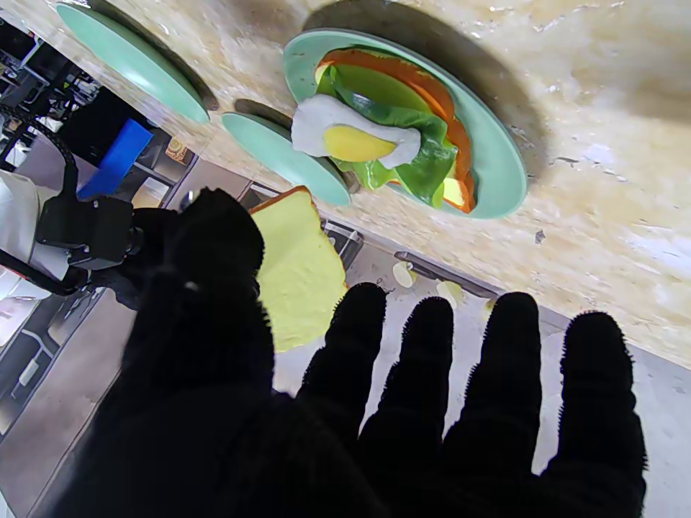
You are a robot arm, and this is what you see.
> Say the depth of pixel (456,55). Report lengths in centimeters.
19 centimeters
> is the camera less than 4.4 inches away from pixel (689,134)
nope
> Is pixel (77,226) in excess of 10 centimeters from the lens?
yep
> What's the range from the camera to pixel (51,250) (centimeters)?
25 centimeters
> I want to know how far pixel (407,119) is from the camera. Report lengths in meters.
0.22 meters
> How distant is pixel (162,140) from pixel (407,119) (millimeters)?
954 millimeters
